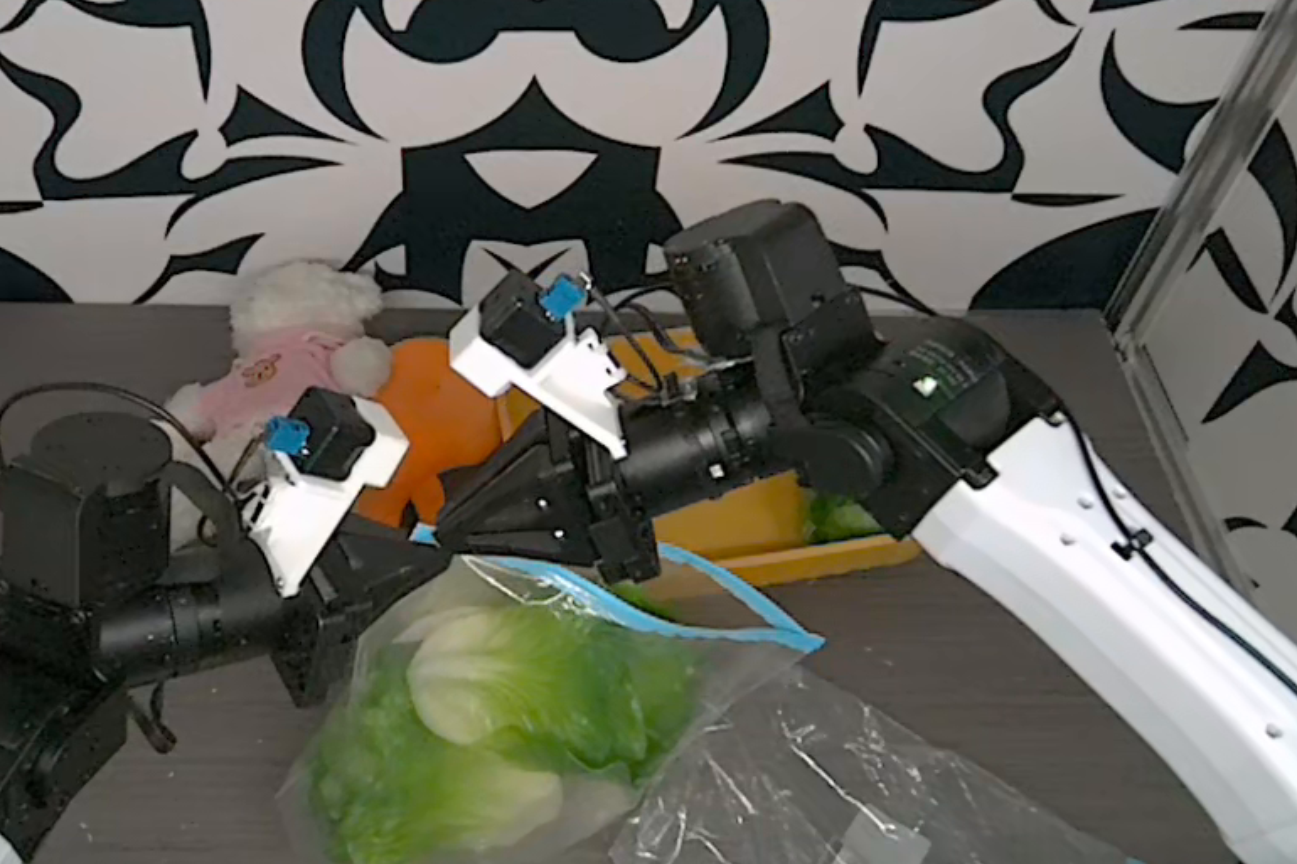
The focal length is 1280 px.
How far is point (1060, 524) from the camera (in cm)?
48.5
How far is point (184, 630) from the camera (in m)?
0.564
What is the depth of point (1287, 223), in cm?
106.3
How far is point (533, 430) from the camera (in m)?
0.621
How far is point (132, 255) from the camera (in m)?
1.216
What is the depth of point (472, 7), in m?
1.028
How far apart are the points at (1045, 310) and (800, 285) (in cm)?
86.4
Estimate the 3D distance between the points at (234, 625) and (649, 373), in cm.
21.9
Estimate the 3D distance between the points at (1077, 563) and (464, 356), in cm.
26.0
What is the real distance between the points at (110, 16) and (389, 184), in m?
0.272
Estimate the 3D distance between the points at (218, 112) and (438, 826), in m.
0.640
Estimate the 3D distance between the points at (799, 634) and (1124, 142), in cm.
69.1
